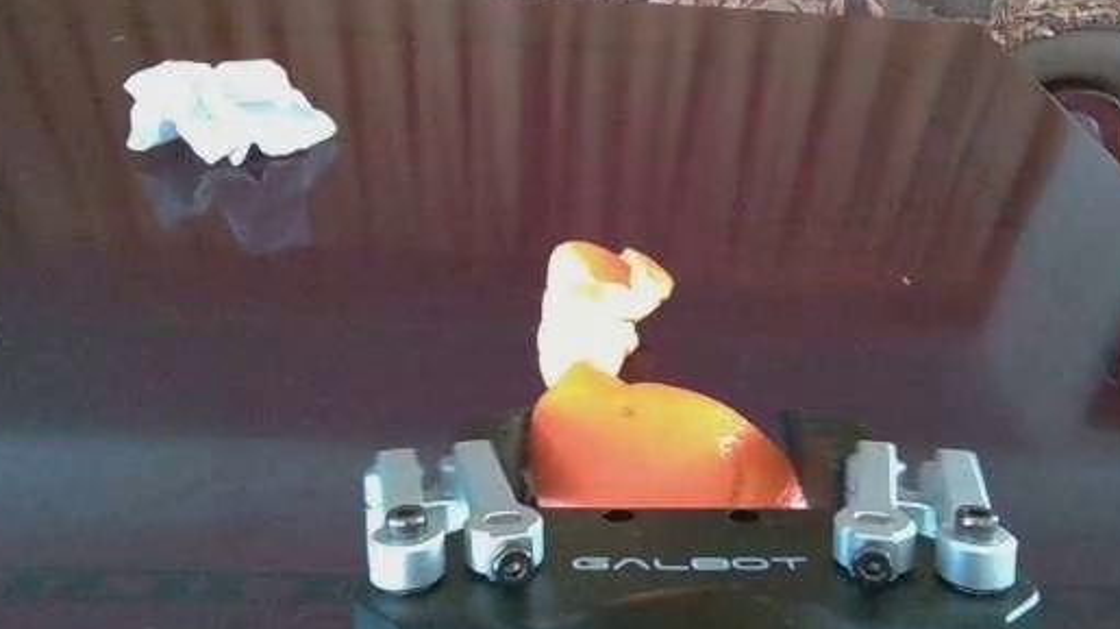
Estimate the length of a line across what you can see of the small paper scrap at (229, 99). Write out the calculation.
True size ≈ 3.8 cm
Edge pixels: (229, 62), (231, 162)
Size in pixels = √((231 - 229)² + (162 - 62)²) = 100 px
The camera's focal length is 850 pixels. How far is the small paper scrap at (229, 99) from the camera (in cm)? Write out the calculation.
Depth = focal length × true size / size in pixels = 850 × 3.8 / 100 = 32.3 cm
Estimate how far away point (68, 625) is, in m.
0.17
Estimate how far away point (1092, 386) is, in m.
0.25
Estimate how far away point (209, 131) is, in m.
0.31
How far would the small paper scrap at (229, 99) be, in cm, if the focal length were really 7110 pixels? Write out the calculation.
Depth = focal length × true size / size in pixels = 7110 × 3.8 / 100 = 270.2 cm
